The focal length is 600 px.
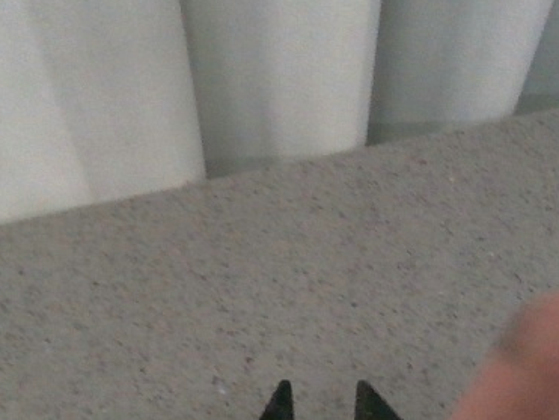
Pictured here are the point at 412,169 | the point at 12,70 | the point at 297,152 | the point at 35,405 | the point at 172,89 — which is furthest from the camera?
the point at 297,152

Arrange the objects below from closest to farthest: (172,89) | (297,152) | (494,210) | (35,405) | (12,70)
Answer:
(35,405) → (12,70) → (172,89) → (494,210) → (297,152)

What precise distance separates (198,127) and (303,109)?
0.220ft

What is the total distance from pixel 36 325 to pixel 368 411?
252 millimetres

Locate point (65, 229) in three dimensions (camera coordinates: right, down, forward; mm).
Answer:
(-123, 11, 341)

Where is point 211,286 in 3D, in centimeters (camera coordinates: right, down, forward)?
(-3.6, 4.1, 31.4)

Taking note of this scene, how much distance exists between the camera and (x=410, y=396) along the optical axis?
0.27 m

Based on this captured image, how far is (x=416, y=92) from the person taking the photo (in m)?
0.44

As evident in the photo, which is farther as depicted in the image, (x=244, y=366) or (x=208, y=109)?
(x=208, y=109)

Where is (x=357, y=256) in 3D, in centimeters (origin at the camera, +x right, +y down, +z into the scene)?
(4.3, 2.6, 32.9)

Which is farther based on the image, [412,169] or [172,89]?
[412,169]

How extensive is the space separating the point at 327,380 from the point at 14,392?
14.8cm

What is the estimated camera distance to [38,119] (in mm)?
309

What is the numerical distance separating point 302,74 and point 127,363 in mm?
193

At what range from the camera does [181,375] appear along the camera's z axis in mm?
278

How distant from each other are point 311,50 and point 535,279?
0.576 ft

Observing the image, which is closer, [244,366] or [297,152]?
[244,366]

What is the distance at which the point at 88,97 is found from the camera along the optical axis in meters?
0.30

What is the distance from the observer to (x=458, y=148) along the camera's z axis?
0.39 meters

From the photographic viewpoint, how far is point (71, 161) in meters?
0.33

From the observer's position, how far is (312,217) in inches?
13.75

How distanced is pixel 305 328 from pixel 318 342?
0.01 meters

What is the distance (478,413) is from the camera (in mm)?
46
